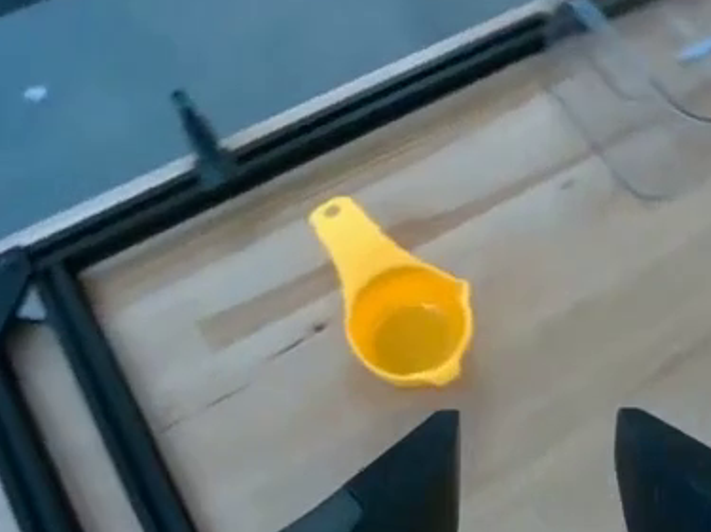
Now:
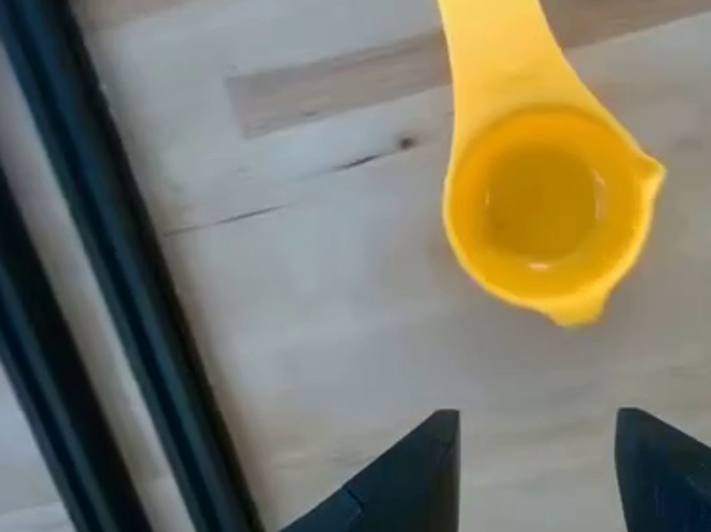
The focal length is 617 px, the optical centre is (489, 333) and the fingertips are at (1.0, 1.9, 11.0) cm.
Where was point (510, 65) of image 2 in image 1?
[368, 250]
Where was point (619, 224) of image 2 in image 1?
[454, 318]
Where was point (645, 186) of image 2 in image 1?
[461, 295]
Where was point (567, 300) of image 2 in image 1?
[439, 367]
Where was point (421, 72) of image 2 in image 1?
[321, 286]
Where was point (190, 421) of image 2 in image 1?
out of view
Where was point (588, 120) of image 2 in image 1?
[418, 269]
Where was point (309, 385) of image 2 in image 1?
[276, 508]
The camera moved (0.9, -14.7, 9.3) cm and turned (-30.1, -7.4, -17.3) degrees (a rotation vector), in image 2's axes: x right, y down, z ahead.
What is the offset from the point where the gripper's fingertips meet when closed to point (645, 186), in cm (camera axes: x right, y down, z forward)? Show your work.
In image 1: (461, 295)
Lens distortion: small
Without the rotation = (461, 295) rotated by (30.1, 7.4, 17.3) degrees = (616, -68)
Shift in y = -68 − 186 = -254 px
Pixels from centre = -68 − 333 = -401 px
Depth = (focal length × move down − pixels from centre × move ahead) / shift = (617 × (-14.7) − (-401) × 9.3) / (-254) = (-9069.9 − (-3729.3)) / (-254) = -5340.6 / (-254) = 21.0 cm
Right of the camera = (x − centre x) × depth / focal length = (645 − 489) × 21.0 / 617 = 5.3 cm
Down from the camera = (y − centre y) × depth / focal length = (186 − 333) × 21.0 / 617 = -5.0 cm
From the fingertips = (right, down, depth) − fingertips = (5.3, -5.0, 21.0) − (1.0, 1.9, 11.0) = (4.3, -6.9, 10.0) cm
Would the fingertips close on that exact spot? no
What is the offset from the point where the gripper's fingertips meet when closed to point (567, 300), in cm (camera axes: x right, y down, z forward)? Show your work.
In image 1: (439, 367)
Lens distortion: small
Without the rotation = (439, 367) rotated by (30.1, 7.4, 17.3) degrees = (563, 18)
Shift in y = 18 − 300 = -282 px
Pixels from centre = 18 − 333 = -315 px
Depth = (focal length × move down − pixels from centre × move ahead) / shift = (617 × (-14.7) − (-315) × 9.3) / (-282) = (-9069.9 − (-2929.5)) / (-282) = -6140.4 / (-282) = 21.8 cm
Right of the camera = (x − centre x) × depth / focal length = (567 − 489) × 21.8 / 617 = 2.8 cm
Down from the camera = (y − centre y) × depth / focal length = (300 − 333) × 21.8 / 617 = -1.2 cm
From the fingertips = (right, down, depth) − fingertips = (2.8, -1.2, 21.8) − (1.0, 1.9, 11.0) = (1.8, -3.1, 10.8) cm
Would the fingertips close on that exact spot? no
